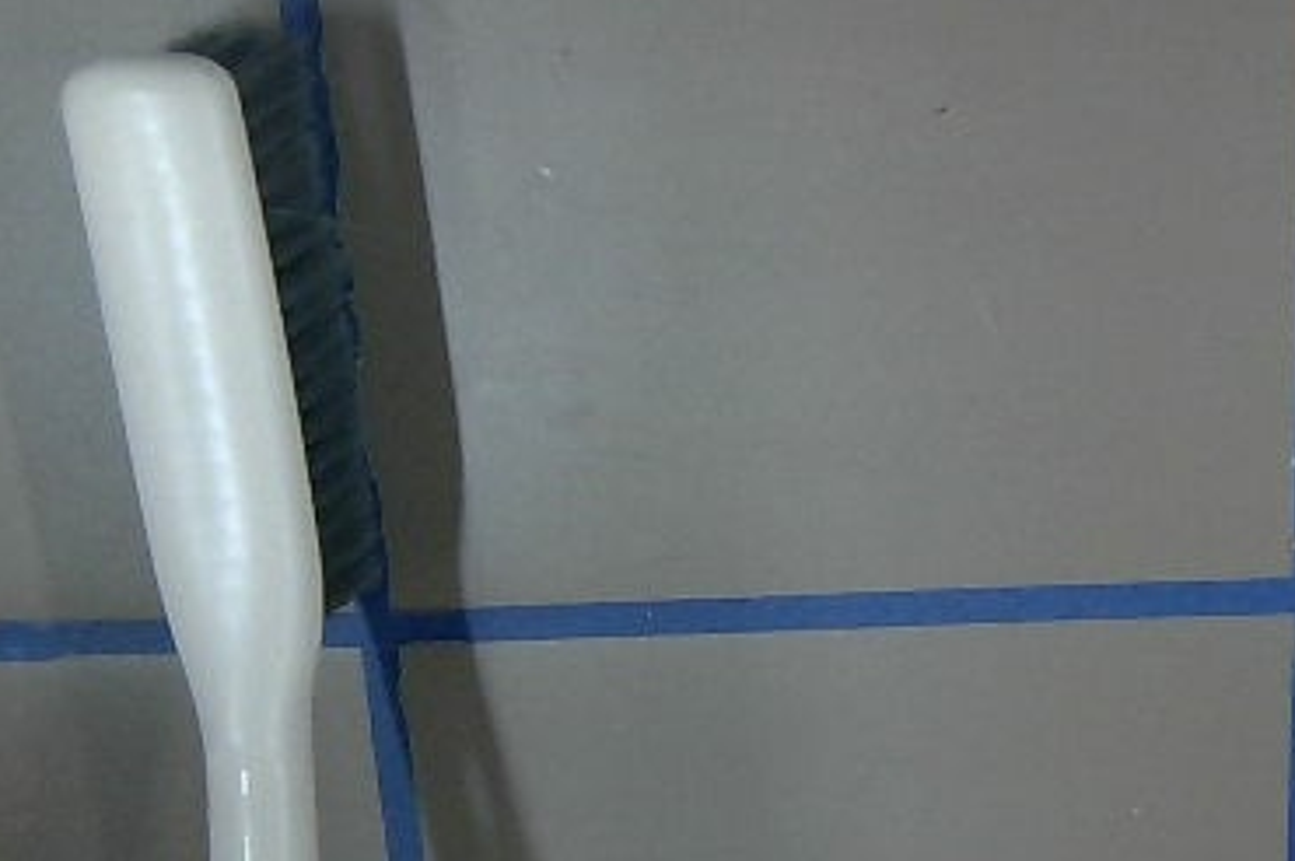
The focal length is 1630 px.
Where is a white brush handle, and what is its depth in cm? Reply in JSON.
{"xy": [159, 141], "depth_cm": 33.9}
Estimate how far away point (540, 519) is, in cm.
42.0
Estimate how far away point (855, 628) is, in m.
0.428
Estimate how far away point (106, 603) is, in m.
0.427
